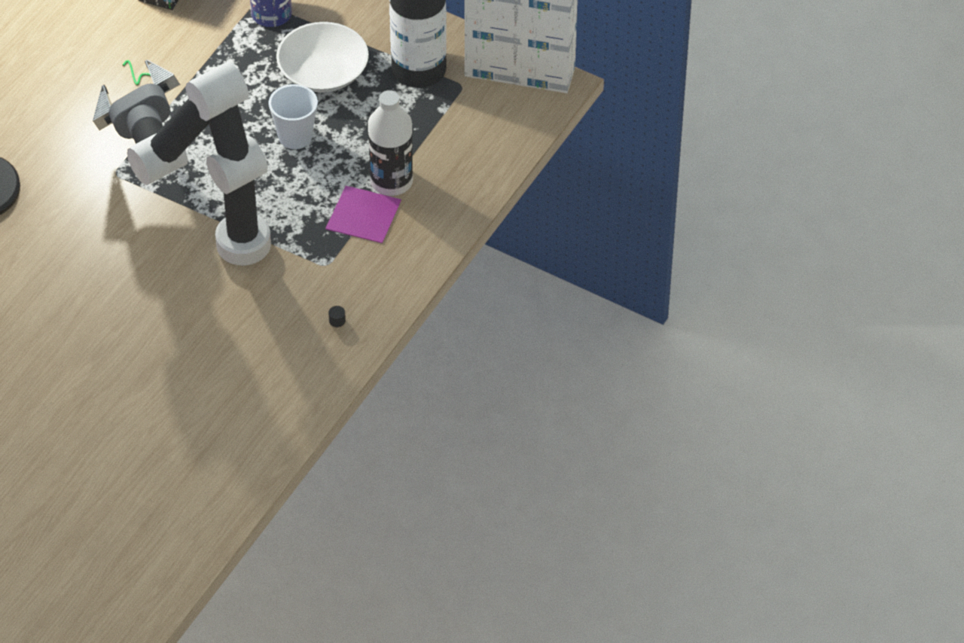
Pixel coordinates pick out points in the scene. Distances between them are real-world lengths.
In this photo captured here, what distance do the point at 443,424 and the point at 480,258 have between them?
0.396m

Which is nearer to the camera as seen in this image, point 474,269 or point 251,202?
point 251,202

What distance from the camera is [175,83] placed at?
16.580ft

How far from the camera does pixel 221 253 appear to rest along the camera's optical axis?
5016mm

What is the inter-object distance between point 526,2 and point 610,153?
0.776m

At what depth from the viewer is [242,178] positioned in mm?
4874

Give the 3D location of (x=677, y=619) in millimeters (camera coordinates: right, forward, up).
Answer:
(338, 5706, -515)

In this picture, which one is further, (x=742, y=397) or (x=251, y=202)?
(x=742, y=397)

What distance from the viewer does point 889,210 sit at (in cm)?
629.0

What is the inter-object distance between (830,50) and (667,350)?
2.738 feet

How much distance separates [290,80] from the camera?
5.209m

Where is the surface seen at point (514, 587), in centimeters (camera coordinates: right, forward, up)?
(5.7, 574.6, -46.3)

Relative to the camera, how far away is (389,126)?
499.9cm

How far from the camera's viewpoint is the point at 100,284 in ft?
16.394

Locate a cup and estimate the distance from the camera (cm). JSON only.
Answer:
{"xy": [294, 114], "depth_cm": 518.4}

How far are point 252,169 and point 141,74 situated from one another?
466mm

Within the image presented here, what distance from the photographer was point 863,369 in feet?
19.848

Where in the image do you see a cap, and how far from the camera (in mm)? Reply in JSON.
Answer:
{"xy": [337, 316], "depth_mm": 4932}

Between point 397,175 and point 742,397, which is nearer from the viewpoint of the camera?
point 397,175
